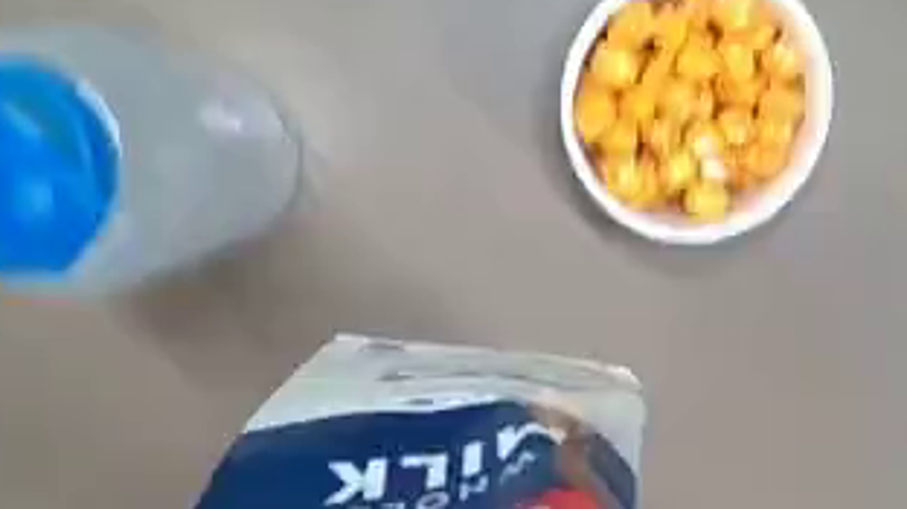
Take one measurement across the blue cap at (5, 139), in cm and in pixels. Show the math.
Real size: about 6.1 cm
Endpoints: (5, 59), (5, 271)
Size in pixels = 271 - 59 = 212 px
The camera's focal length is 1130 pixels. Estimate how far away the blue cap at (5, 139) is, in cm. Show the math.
Depth = focal length * real size / size in pixels = 1130 * 6.1 / 212 = 32.5 cm
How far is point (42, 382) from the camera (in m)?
0.58
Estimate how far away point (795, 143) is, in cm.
49.3
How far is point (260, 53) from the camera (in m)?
0.55
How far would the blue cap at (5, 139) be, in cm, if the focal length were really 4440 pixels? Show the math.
Depth = focal length * real size / size in pixels = 4440 * 6.1 / 212 = 127.8 cm
